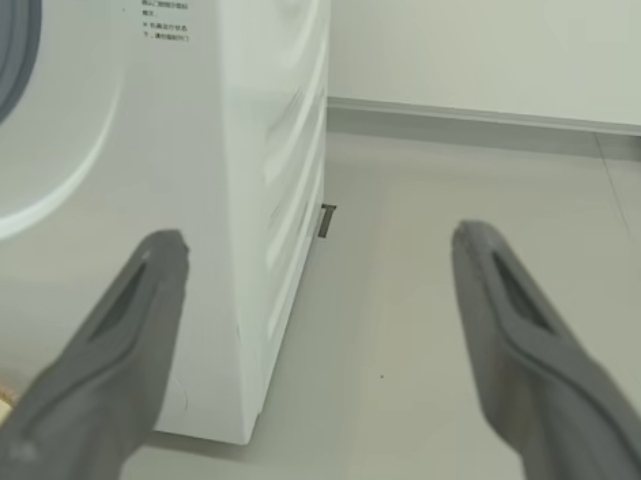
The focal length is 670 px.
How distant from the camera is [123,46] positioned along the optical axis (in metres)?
0.39

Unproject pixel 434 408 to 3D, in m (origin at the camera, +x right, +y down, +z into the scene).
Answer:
(0.112, 0.164, 0.692)

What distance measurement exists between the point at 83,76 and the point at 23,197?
0.12 m

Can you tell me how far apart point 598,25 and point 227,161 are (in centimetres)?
74.2

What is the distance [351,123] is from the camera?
1163mm

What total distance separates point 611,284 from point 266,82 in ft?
1.84

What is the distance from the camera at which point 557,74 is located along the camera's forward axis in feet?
3.29

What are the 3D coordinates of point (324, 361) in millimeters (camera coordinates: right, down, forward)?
(4, 126, 740)

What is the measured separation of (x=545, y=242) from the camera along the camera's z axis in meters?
0.92

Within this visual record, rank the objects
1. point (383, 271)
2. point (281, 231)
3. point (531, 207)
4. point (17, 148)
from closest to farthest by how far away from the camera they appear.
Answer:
point (17, 148), point (281, 231), point (383, 271), point (531, 207)

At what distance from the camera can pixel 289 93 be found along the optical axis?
589mm

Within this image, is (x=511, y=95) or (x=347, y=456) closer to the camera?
(x=347, y=456)

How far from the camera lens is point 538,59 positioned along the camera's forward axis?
0.99 m

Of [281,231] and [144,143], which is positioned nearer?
[144,143]

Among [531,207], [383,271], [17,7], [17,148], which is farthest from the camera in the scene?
[531,207]

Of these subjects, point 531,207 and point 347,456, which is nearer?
point 347,456

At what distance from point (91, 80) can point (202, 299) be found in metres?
0.18

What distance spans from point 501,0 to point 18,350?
2.503 ft

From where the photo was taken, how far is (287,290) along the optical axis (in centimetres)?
72.8

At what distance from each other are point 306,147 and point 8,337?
34.2cm

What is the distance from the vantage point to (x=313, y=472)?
0.64 m

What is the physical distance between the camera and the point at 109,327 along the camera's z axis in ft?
0.30

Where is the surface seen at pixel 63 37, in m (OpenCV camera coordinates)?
(-0.161, -0.127, 0.412)
